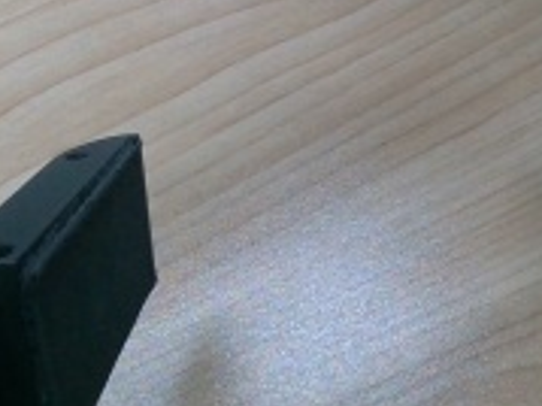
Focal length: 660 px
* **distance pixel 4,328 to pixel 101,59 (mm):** 102
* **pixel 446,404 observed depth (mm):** 113
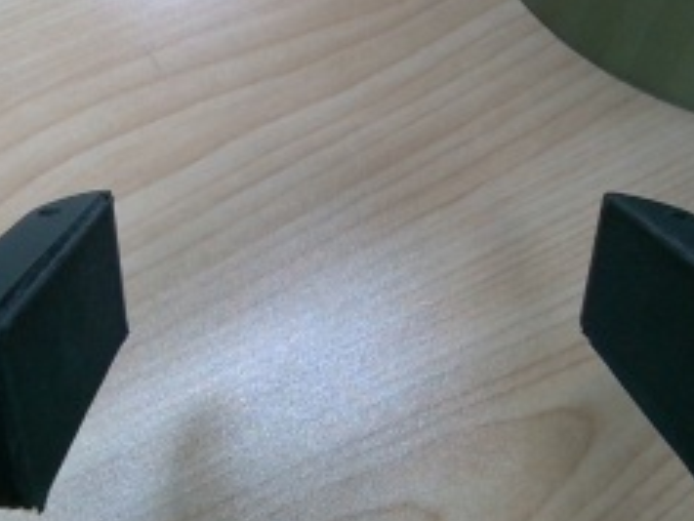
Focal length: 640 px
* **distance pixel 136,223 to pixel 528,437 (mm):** 99
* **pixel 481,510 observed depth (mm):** 119
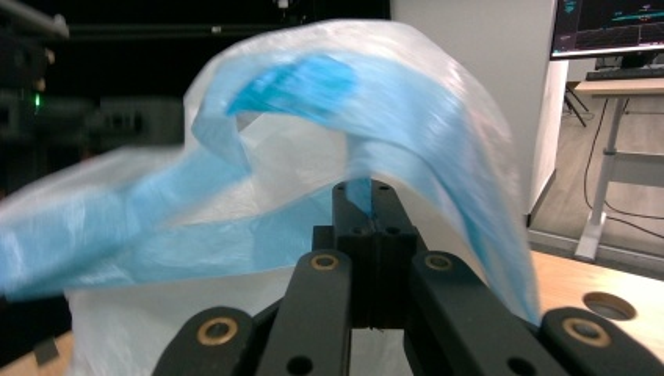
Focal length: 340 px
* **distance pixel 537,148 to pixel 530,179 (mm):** 157
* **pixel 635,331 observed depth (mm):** 366
